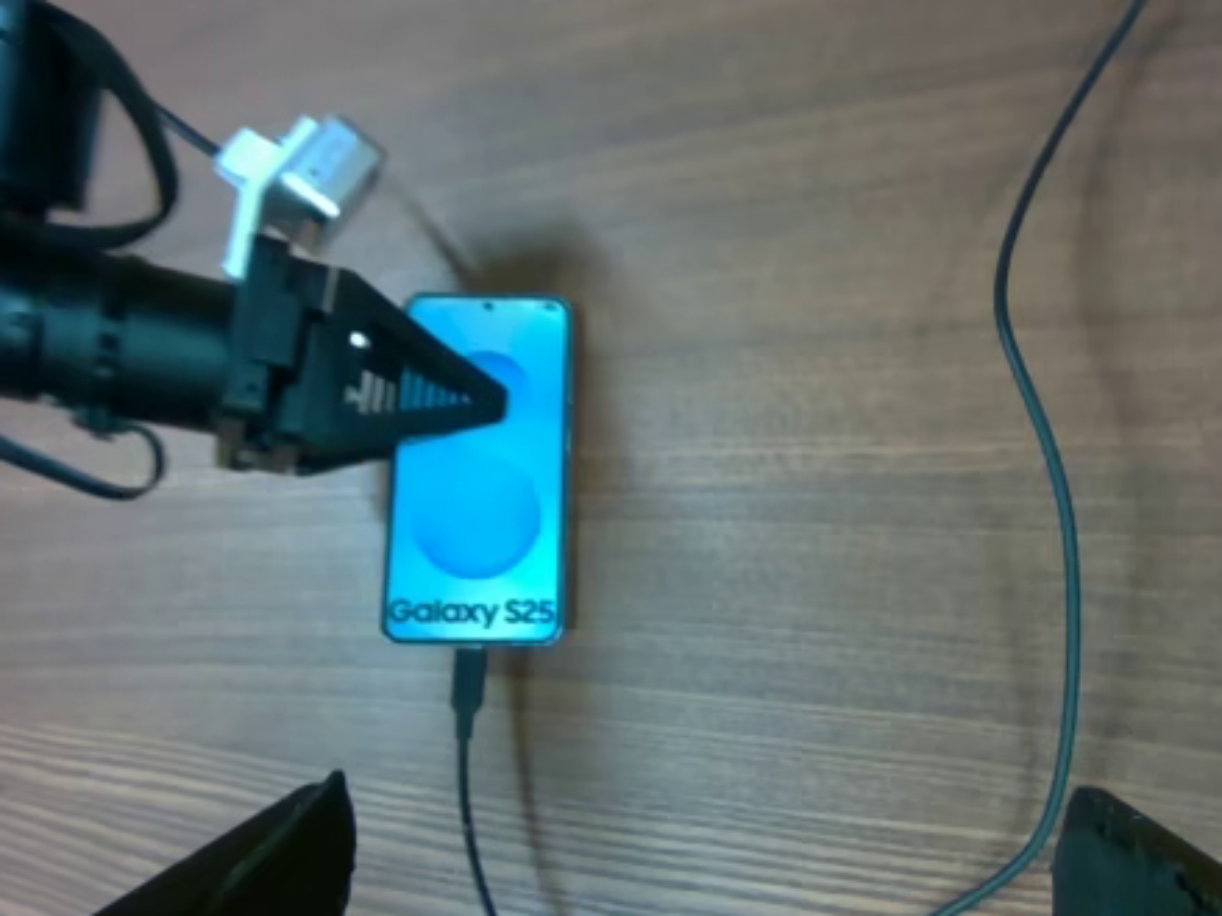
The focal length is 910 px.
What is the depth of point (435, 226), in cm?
42.9
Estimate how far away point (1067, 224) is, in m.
0.315
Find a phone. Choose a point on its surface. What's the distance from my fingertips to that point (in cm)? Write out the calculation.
Where the fingertips would meet: at (701, 830), depth ≈ 9.5 cm
Phone: at (480, 483), depth ≈ 35.4 cm
Ahead = object depth − fingertip depth = 35.4 − 9.5 = 25.9 cm
Right of the fingertips ≈ -8.7 cm
Down from the fingertips ≈ -4.1 cm
Distance = √(ahead² + right² + down²) = √(25.9² + (-8.7)² + (-4.1)²) = 27.6 cm
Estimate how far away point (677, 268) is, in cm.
37.2
